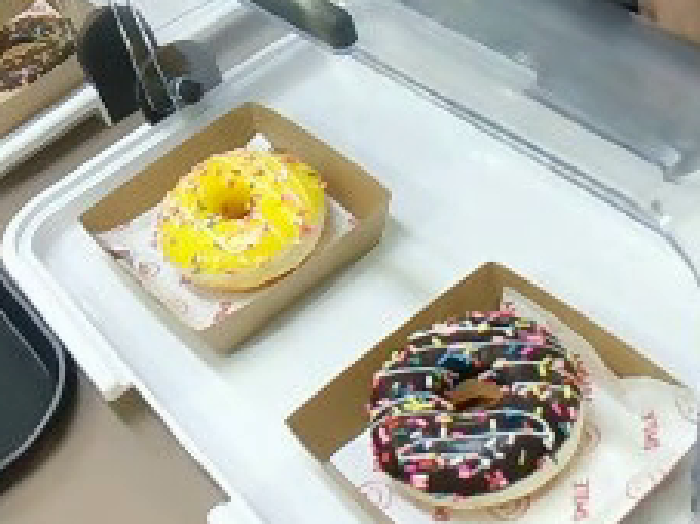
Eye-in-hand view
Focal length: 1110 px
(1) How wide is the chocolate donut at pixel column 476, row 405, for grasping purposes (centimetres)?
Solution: 8.8 centimetres
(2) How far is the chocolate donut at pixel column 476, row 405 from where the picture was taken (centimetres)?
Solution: 45.6 centimetres
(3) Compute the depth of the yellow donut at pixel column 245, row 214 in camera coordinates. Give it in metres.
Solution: 0.604 metres
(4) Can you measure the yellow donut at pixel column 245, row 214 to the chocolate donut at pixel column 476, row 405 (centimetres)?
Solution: 20.0 centimetres
